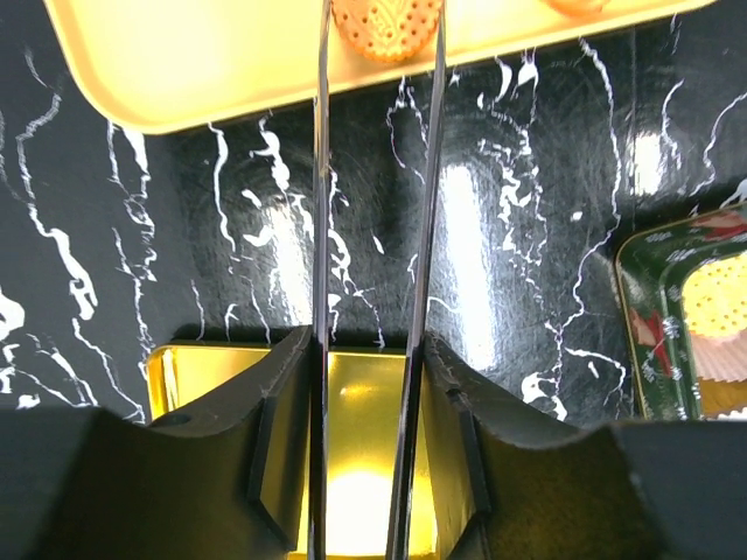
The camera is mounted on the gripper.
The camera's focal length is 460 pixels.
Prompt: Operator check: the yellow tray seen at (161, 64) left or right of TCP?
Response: left

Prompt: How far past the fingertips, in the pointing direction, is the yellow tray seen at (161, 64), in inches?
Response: 5.3

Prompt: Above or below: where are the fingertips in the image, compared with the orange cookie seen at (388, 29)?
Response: below

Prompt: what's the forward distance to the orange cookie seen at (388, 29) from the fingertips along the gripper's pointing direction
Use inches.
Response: 5.0

